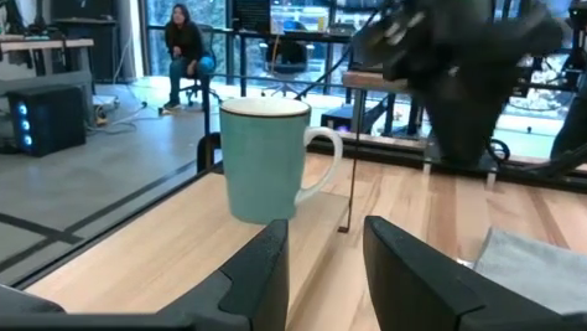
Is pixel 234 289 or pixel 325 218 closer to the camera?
pixel 234 289

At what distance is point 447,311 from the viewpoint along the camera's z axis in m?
0.061

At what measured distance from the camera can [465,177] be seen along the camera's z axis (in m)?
0.722

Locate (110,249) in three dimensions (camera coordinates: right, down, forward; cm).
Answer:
(-17.4, 8.0, 37.7)

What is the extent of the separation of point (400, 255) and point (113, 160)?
10.250ft

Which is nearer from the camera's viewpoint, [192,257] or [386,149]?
[192,257]

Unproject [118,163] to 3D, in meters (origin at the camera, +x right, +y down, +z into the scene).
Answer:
(-1.261, -0.017, 2.854)

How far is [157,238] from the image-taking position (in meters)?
0.402

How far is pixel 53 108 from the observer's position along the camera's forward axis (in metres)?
2.881

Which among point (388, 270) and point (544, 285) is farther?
point (544, 285)

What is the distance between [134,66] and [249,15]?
6.023ft

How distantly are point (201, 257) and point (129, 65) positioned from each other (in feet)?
16.393

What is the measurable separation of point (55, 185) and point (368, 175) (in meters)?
2.353

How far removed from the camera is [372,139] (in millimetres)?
864

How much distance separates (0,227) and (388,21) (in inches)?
89.20

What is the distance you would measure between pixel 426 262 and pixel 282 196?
34.9 centimetres

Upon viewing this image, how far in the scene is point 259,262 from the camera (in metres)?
0.077

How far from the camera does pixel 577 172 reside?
698 mm

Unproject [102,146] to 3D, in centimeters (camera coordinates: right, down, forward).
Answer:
(-152.5, -14.7, 315.6)

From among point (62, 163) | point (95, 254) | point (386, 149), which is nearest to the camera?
point (95, 254)

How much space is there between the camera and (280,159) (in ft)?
1.313

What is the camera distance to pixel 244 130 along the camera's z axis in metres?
0.381

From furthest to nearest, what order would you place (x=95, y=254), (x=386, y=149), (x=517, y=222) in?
(x=386, y=149), (x=517, y=222), (x=95, y=254)
